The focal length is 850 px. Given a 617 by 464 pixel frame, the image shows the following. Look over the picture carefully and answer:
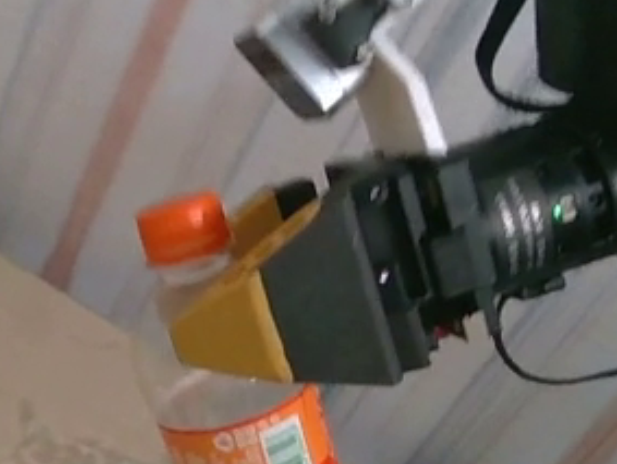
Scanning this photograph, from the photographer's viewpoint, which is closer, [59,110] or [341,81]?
[341,81]

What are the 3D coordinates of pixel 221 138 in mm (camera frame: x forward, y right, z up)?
(783, -81, 86)

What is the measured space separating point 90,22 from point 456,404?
49.4 centimetres

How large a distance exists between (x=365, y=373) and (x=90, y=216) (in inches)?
24.74

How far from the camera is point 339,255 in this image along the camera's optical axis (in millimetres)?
257

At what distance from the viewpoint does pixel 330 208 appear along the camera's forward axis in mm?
258

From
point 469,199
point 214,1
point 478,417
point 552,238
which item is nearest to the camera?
point 469,199

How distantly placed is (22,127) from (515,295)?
24.67 inches

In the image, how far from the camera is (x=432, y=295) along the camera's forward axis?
27.3 centimetres

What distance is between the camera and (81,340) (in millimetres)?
756

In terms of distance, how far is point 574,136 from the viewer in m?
0.308

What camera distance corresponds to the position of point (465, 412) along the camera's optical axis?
831mm

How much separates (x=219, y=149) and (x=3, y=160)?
23.5 cm

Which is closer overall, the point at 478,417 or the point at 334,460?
the point at 334,460

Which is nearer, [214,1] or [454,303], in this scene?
[454,303]

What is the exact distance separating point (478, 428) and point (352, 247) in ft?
2.034

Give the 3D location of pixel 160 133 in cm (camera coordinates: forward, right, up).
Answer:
(79.4, -14.0, 9.3)

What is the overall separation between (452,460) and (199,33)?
1.541ft

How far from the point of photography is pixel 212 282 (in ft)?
0.917

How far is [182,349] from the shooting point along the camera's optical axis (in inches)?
10.68

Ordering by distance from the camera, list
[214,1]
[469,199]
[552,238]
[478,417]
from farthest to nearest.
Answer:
[478,417] > [214,1] > [552,238] > [469,199]

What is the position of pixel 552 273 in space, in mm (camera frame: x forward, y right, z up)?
(309, 82, -14)

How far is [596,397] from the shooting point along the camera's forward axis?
0.797 metres
